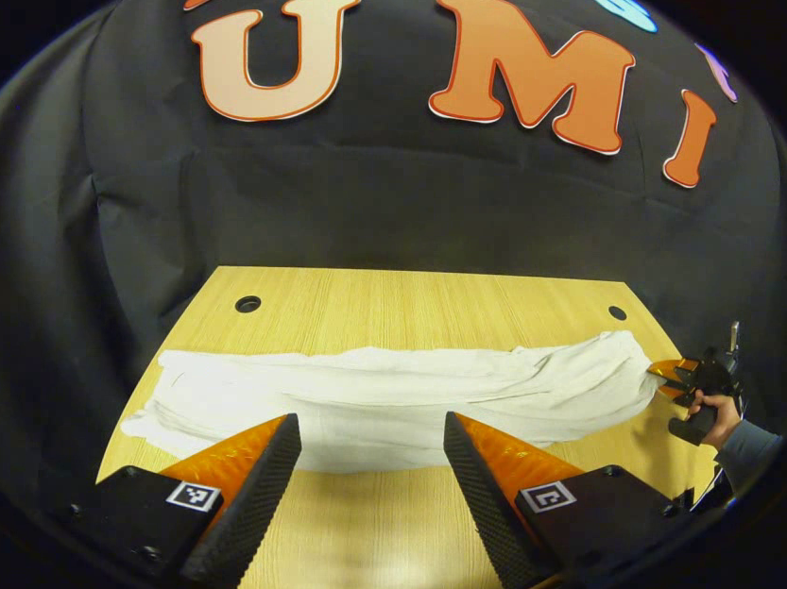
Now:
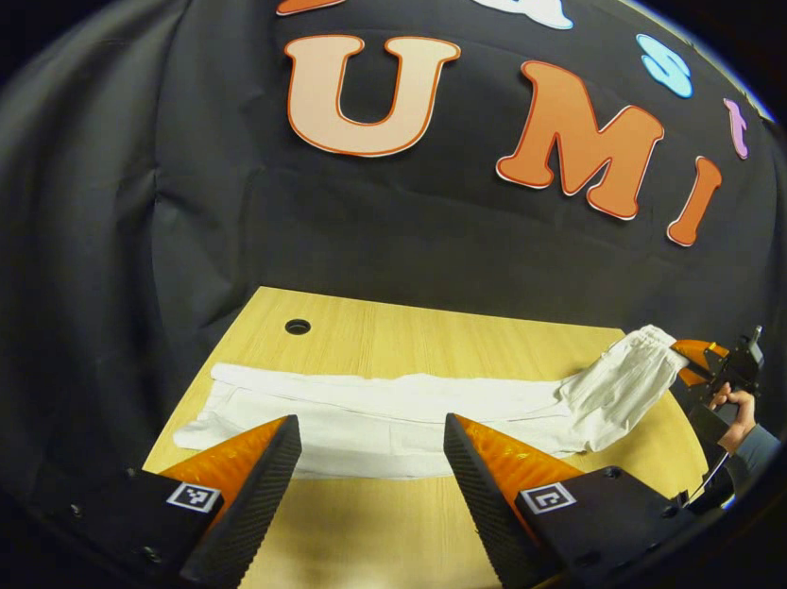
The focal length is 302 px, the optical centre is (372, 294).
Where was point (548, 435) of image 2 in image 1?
[525, 415]
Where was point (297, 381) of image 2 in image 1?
[239, 363]
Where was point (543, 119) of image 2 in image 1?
[475, 46]
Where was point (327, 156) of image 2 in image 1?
[248, 126]
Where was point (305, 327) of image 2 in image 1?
[256, 303]
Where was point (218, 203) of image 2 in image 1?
[156, 192]
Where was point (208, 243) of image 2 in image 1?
[154, 232]
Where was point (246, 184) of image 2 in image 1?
[180, 169]
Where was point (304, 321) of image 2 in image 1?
[255, 297]
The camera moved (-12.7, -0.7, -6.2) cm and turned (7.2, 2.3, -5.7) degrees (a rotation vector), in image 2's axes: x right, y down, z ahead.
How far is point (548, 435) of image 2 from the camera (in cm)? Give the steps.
In image 1: (525, 415)
Lens distortion: too large to triangulate
Depth by eye ≈ 40.8 cm
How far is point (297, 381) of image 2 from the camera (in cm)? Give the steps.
In image 1: (239, 363)
Lens distortion: too large to triangulate
Depth by eye ≈ 49.2 cm
